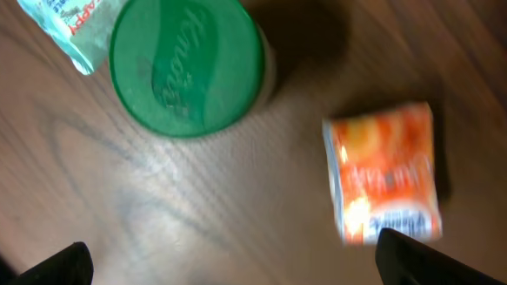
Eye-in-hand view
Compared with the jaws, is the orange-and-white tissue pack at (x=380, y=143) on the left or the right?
Right

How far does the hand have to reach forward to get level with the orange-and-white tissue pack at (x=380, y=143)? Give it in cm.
Approximately 6.6 centimeters

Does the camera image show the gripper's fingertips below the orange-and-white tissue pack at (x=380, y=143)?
Yes

